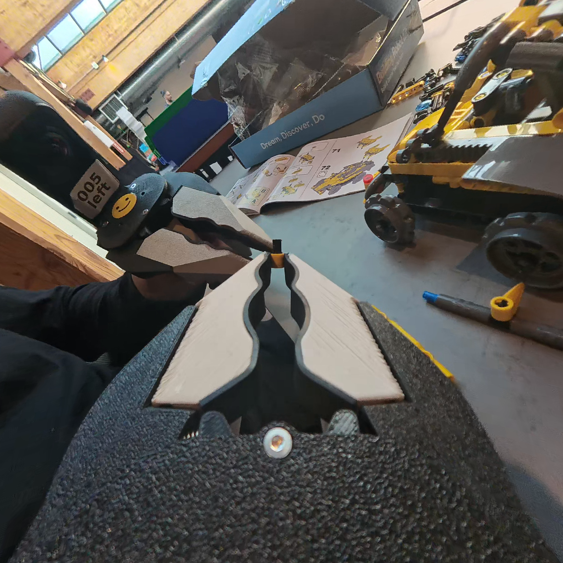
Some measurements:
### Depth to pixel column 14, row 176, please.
Its depth is about 354.4 centimeters.

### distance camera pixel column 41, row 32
343.1 centimeters from the camera.

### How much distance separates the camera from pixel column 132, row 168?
311.5 centimeters from the camera.

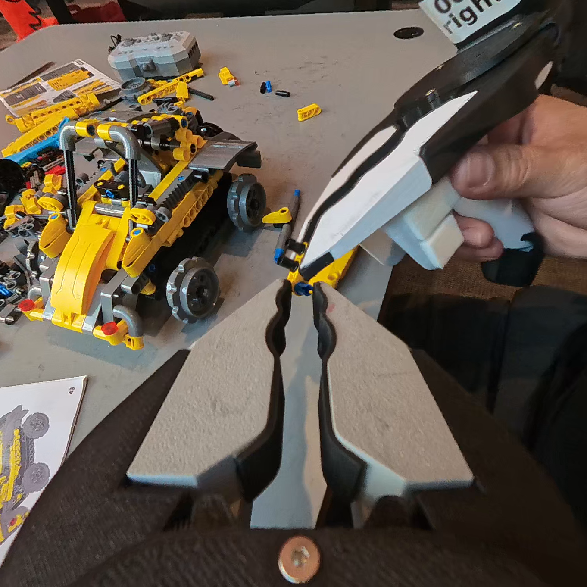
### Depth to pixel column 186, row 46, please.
Its depth is about 44.1 centimeters.

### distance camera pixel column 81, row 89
48.6 centimeters from the camera.

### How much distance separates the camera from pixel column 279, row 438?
7.8 centimeters from the camera.

